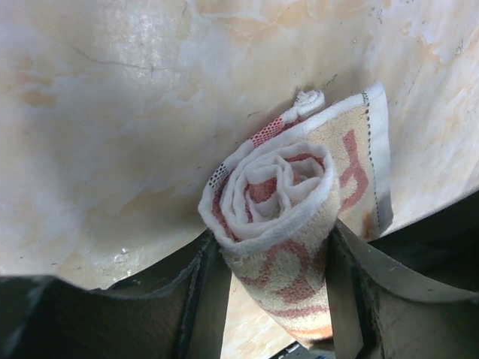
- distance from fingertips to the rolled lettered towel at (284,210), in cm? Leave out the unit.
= 3.4
